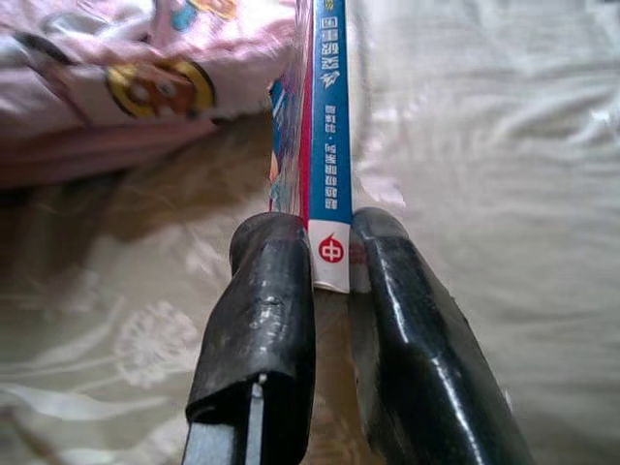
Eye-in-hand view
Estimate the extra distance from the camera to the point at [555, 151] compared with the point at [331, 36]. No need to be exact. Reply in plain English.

The depth gap between the point at [331, 36] and the farther point at [555, 151] is 20cm.

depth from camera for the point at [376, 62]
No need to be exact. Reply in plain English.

In camera coordinates, the point at [376, 62] has a depth of 41cm.

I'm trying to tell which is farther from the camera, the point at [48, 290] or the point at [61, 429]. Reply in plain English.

Of the point at [48, 290] and the point at [61, 429], the one with the larger depth is the point at [48, 290].

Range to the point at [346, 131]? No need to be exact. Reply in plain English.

The distance from the camera to the point at [346, 131] comes out to 10cm.

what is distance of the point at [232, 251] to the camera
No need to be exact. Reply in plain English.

The camera is separated from the point at [232, 251] by 8cm.

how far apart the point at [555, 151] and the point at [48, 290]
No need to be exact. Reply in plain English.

The distance of the point at [555, 151] from the point at [48, 290] is about 41cm.

